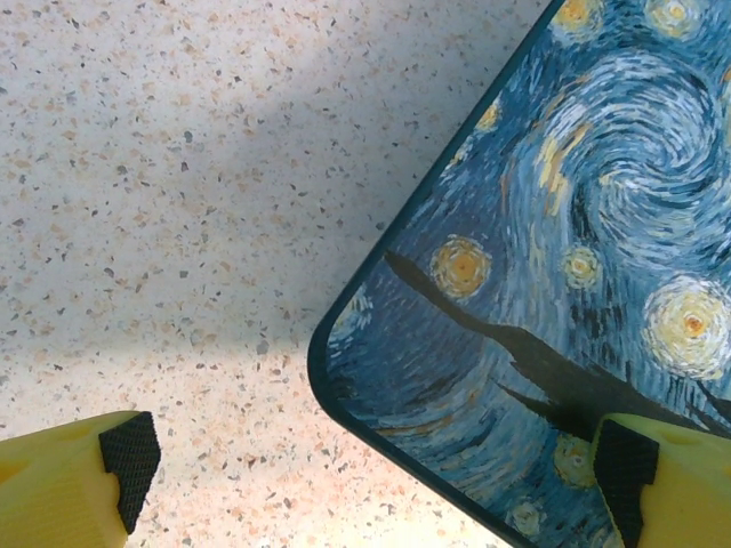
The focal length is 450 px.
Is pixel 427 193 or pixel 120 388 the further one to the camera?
pixel 120 388

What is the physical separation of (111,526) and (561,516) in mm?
87

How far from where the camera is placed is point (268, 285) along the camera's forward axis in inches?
6.41

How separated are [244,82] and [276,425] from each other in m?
0.130

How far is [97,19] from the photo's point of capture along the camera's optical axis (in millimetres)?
168

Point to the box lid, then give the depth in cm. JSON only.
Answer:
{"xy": [548, 287], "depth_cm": 9.6}

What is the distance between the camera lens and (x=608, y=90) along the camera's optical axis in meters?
0.103

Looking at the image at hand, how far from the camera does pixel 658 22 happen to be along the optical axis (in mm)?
106

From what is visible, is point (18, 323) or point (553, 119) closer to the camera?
point (553, 119)

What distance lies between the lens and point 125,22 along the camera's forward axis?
169mm

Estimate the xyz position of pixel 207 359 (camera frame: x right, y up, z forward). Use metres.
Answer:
(-0.056, -0.030, 0.157)

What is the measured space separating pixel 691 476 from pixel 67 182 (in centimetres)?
19.3

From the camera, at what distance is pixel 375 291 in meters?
0.093

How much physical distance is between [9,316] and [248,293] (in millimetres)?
81

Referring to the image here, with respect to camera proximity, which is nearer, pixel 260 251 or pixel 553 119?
pixel 553 119

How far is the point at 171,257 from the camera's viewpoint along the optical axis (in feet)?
0.526

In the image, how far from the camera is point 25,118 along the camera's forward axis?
0.527 ft

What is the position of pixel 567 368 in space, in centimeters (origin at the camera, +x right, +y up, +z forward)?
(4.3, -2.0, 9.5)
